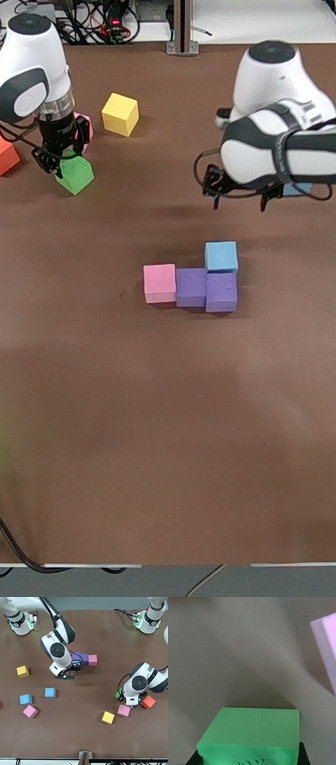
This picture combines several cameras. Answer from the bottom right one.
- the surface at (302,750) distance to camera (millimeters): 144
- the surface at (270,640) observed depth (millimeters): 174
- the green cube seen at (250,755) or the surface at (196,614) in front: green cube seen at (250,755)
